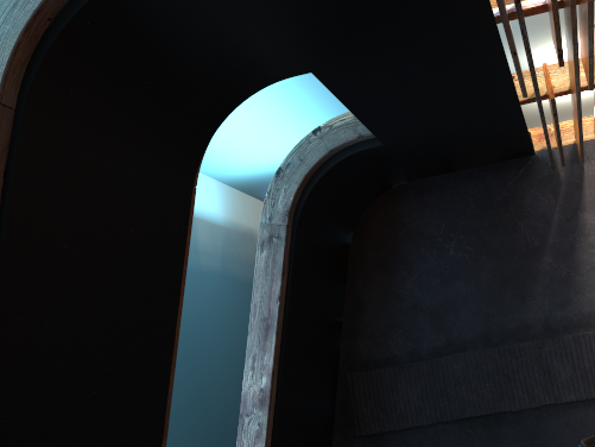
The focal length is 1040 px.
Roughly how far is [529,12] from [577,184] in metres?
3.27

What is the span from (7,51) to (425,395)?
5.12 meters

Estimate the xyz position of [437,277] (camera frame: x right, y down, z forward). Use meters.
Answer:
(1.05, 0.39, 7.83)

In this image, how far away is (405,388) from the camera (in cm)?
778

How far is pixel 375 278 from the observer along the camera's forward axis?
7.96 m

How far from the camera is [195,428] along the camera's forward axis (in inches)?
300

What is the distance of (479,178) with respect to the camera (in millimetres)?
7831

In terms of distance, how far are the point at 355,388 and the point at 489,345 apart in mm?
1039

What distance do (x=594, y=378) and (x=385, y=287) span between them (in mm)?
1625

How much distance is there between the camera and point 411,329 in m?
7.84

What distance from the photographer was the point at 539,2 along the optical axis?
453cm

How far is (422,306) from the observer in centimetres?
784

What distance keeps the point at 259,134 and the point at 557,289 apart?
2461 millimetres

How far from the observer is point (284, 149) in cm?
841

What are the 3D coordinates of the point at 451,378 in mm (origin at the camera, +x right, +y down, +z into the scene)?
(1120, 1109, 7695)

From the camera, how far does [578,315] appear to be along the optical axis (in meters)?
7.53

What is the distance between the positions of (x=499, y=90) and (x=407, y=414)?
9.82 ft

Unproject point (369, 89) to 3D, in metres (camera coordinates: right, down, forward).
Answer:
(0.37, -0.68, 5.21)
